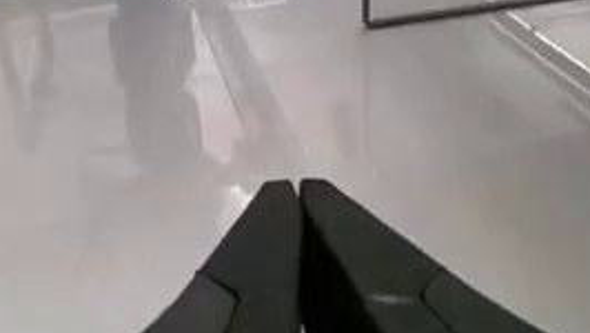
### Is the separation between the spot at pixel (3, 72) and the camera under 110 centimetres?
yes

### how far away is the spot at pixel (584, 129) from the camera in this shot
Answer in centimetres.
39.2 centimetres.

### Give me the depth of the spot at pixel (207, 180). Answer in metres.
Around 0.368 metres.

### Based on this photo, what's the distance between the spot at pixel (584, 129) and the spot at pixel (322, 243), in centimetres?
I get 34.1 centimetres.

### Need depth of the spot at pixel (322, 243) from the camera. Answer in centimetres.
The spot at pixel (322, 243) sits about 8.6 centimetres away.

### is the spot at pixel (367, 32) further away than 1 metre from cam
no

